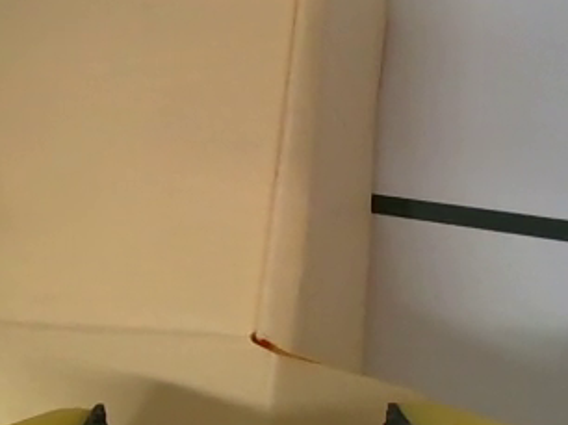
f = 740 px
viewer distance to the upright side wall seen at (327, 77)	118 millimeters
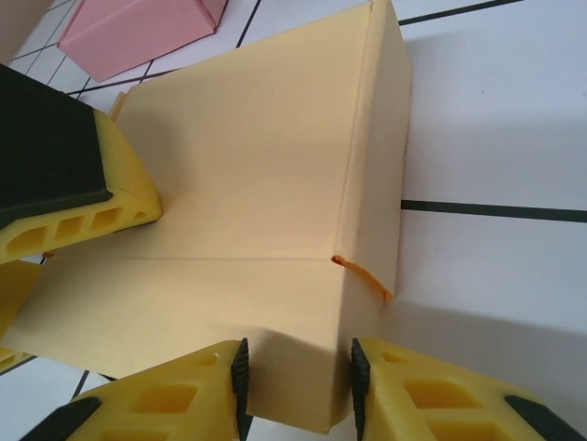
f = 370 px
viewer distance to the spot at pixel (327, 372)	83 millimeters
